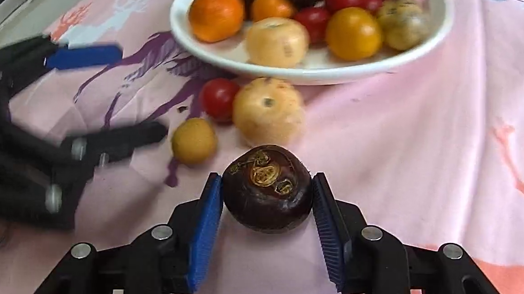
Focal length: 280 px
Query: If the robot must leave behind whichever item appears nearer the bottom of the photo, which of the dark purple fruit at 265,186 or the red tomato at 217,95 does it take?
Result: The red tomato
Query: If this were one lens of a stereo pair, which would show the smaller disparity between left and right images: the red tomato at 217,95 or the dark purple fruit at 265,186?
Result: The red tomato
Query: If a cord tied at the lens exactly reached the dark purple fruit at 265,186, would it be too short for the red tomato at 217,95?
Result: Yes
